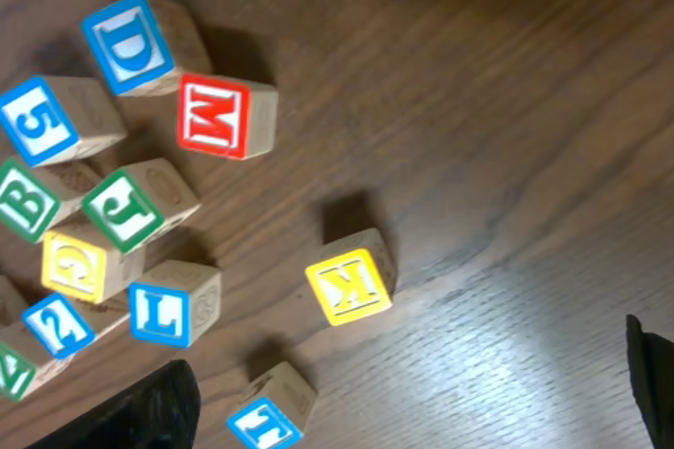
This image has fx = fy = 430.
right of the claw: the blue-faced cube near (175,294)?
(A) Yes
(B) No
(B) No

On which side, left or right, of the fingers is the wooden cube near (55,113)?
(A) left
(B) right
(A) left

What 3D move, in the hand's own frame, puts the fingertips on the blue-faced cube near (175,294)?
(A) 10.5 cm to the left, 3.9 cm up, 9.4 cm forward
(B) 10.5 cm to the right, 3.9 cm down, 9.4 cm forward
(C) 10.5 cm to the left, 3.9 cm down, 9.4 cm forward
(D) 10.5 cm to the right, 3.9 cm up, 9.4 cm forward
(C) 10.5 cm to the left, 3.9 cm down, 9.4 cm forward

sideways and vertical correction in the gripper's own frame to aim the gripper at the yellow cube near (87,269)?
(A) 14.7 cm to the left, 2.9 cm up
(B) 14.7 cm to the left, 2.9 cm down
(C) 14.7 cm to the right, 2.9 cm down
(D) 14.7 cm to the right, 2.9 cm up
(B) 14.7 cm to the left, 2.9 cm down

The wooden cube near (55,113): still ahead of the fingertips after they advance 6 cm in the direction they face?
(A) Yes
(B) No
(A) Yes

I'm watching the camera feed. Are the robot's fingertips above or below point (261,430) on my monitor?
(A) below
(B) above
(B) above

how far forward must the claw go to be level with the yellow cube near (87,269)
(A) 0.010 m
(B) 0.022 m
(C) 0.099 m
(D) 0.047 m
(C) 0.099 m

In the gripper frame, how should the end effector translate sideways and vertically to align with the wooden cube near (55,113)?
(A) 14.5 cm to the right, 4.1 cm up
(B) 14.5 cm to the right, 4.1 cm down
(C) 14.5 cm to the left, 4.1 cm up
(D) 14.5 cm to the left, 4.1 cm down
(C) 14.5 cm to the left, 4.1 cm up

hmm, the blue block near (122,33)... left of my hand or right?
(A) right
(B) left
(B) left

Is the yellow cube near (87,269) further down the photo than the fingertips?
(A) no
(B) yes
(A) no

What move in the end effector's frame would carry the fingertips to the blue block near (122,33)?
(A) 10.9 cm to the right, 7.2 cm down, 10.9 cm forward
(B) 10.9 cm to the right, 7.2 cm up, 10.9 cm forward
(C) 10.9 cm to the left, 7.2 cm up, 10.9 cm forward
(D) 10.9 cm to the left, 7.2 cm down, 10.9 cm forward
(C) 10.9 cm to the left, 7.2 cm up, 10.9 cm forward

